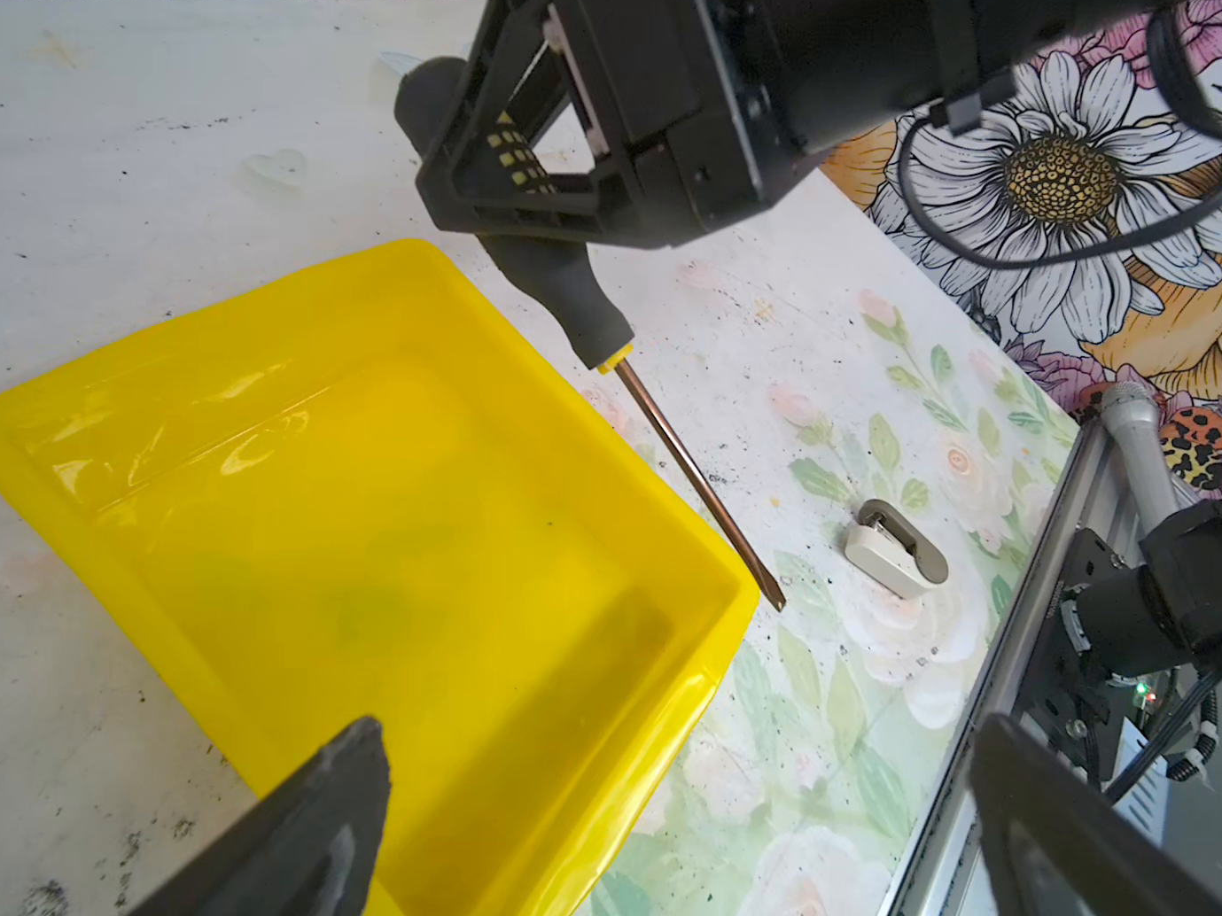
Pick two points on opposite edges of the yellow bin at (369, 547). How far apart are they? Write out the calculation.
Real size ≈ 25.1 cm
Opposite edges: (193, 312), (626, 839)
Apparent size = sqrt((626 - 193)^2 + (839 - 312)^2) = 682 px
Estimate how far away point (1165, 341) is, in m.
0.599
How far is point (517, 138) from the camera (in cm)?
17.1
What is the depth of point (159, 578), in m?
0.249
